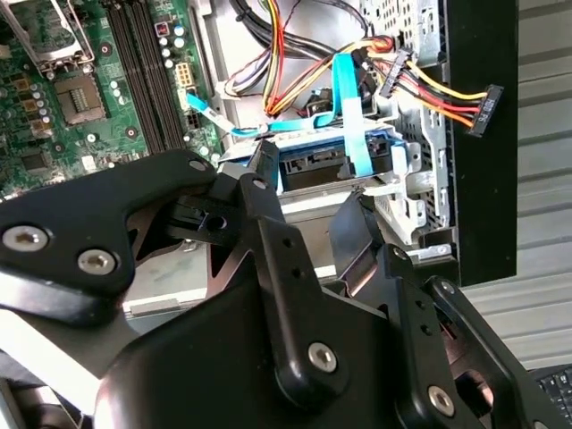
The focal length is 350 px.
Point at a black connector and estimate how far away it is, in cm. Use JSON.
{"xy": [487, 106], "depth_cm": 17.2}
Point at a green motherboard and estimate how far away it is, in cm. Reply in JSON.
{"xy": [70, 116], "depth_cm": 33.7}
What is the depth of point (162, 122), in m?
0.34
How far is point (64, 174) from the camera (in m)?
0.36
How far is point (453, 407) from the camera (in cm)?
7.0
